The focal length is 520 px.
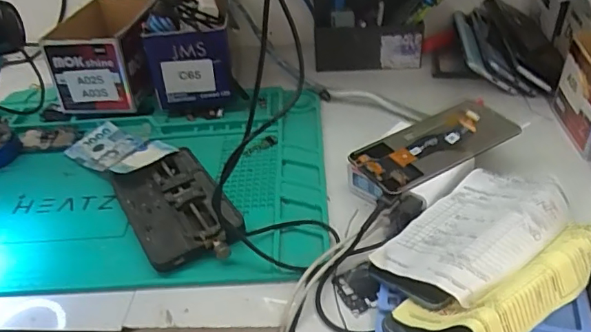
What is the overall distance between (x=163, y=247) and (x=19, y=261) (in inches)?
5.37

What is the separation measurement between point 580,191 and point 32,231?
1.719 ft

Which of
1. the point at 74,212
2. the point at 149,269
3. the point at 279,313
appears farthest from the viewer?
the point at 74,212

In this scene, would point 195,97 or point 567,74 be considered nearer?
point 567,74

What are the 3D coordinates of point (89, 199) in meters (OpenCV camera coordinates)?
(-0.211, 0.034, 0.530)

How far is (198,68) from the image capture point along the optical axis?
595 millimetres

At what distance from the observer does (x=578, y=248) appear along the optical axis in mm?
361

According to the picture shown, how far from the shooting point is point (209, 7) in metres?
0.639

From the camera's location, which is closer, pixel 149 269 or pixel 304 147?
pixel 149 269

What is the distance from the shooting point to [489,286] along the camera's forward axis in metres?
0.347

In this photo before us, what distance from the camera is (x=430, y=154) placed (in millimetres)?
481

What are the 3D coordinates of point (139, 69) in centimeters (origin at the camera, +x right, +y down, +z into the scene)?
(-19.2, -11.9, 63.4)

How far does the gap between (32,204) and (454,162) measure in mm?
424

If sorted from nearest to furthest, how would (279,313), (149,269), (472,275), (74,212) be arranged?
1. (472,275)
2. (279,313)
3. (149,269)
4. (74,212)

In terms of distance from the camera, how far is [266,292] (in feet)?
1.389

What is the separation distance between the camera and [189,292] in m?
0.428

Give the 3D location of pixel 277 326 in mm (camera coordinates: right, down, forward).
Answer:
(-14, 125, 400)

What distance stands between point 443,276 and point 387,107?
0.982 ft

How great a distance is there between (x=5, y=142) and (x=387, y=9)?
0.488 meters

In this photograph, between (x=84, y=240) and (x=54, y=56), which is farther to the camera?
(x=54, y=56)

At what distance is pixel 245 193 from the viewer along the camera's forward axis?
0.519 m

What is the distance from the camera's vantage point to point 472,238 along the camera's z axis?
386mm

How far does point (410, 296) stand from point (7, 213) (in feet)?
1.349
